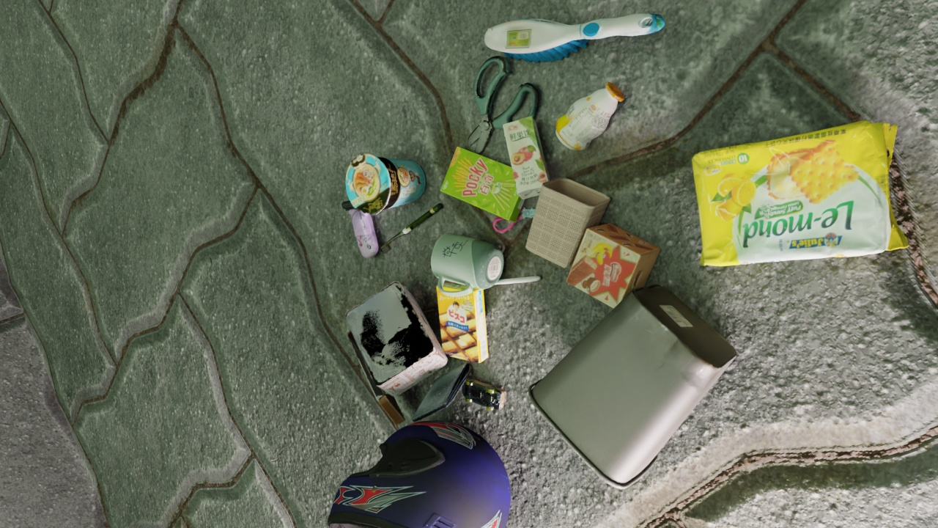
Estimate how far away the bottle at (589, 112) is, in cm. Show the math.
Endpoints: (562, 143), (618, 87)
Real size: about 11.9 cm
Size in the image = sqrt((618 - 562)^2 + (143 - 87)^2) = 79 px
Focal length: about 670 px
Distance = focal length * real size / size in the image = 670 * 11.9 / 79 = 100.9 cm
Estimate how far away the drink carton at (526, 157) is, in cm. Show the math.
Endpoints: (517, 119), (535, 196)
Real size: about 12.7 cm
Size in the image = sqrt((535 - 517)^2 + (196 - 119)^2) = 79 px
Distance = focal length * real size / size in the image = 670 * 12.7 / 79 = 107.7 cm
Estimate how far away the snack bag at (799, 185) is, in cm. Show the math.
Endpoints: (696, 203), (889, 184)
Real size: about 24.7 cm
Size in the image = sqrt((889 - 696)^2 + (203 - 184)^2) = 194 px
Distance = focal length * real size / size in the image = 670 * 24.7 / 194 = 85.3 cm
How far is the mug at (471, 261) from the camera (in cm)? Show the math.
Endpoints: (430, 261), (504, 261)
Real size: about 12.9 cm
Size in the image = 504 - 430 = 74 px
Distance = focal length * real size / size in the image = 670 * 12.9 / 74 = 116.8 cm
